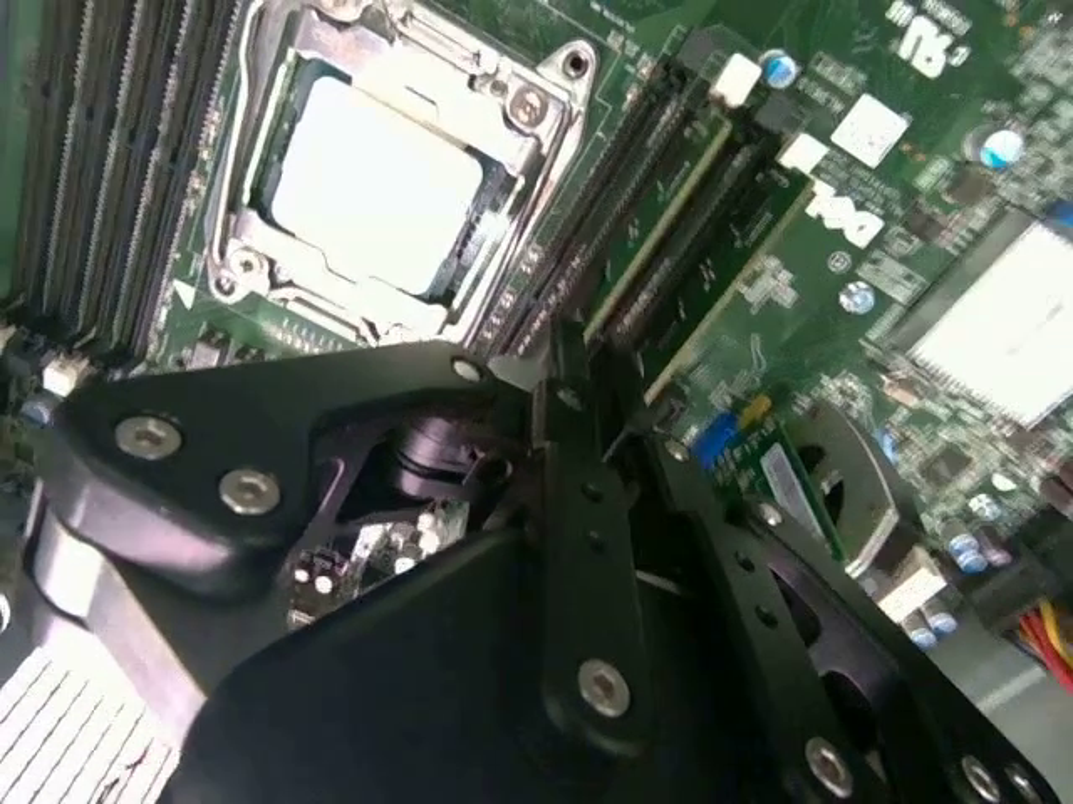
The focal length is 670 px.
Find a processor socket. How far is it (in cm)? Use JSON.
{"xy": [408, 151], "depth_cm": 15.4}
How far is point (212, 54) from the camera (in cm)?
15.0
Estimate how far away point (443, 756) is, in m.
0.057
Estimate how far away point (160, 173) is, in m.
0.164
